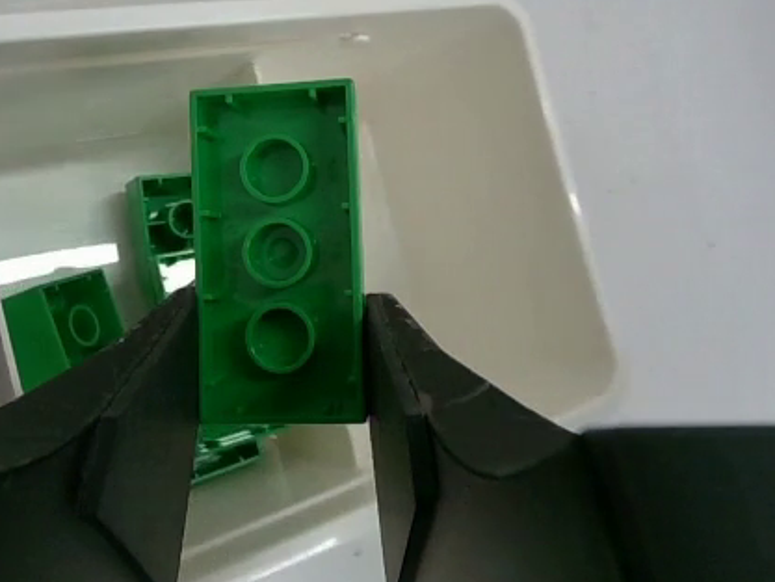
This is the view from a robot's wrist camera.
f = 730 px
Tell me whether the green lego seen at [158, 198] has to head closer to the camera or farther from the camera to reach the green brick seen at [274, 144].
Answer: closer
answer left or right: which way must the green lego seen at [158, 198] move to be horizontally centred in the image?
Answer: right
